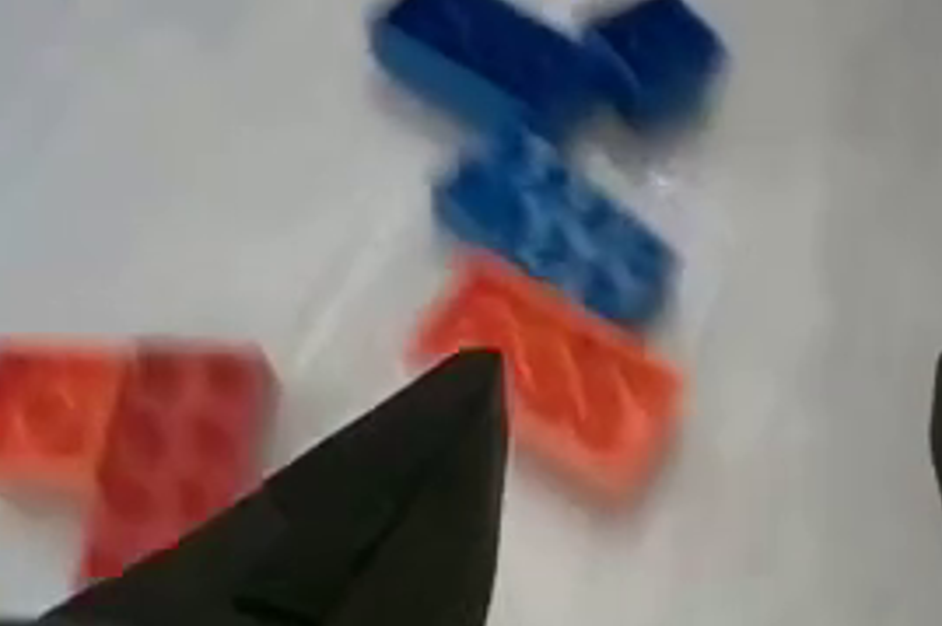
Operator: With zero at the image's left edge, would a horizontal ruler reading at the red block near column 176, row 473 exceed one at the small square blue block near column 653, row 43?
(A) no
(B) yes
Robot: A
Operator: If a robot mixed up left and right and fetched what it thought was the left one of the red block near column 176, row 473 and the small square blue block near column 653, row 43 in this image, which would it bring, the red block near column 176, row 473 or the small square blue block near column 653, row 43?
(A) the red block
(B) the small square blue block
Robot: B
